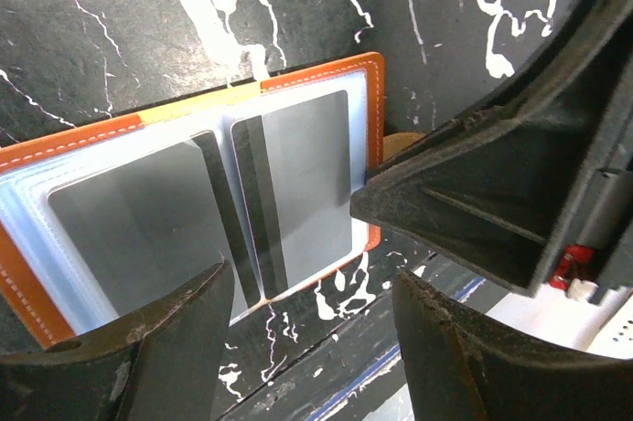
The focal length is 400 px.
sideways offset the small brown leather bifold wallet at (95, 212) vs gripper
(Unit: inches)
My estimate is 2.9 inches left.

